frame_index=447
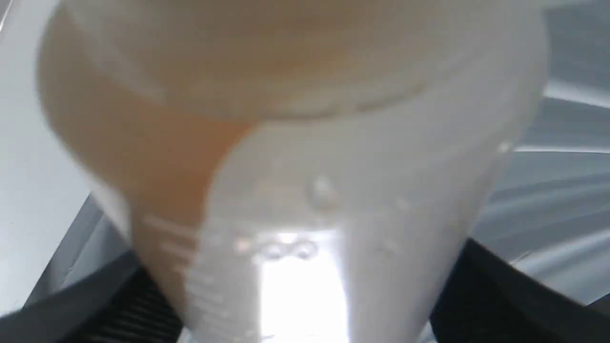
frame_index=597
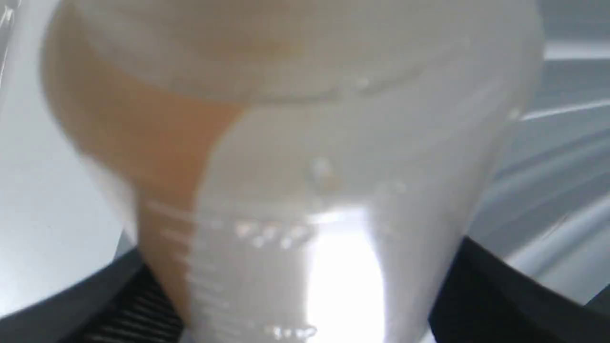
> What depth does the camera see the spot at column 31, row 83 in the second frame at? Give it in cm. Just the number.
28.1
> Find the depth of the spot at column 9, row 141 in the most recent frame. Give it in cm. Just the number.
29.7
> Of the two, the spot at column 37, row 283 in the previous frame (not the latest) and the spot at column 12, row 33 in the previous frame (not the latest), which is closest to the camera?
spot at column 12, row 33 in the previous frame (not the latest)
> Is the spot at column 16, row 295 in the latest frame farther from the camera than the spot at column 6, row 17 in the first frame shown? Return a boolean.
True
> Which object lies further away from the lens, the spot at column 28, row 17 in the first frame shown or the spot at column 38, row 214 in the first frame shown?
spot at column 38, row 214 in the first frame shown
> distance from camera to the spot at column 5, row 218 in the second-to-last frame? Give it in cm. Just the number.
39.9
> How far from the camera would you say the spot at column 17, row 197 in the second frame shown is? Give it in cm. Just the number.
32.8
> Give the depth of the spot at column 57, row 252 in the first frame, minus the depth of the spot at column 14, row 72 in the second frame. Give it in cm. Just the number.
24.3
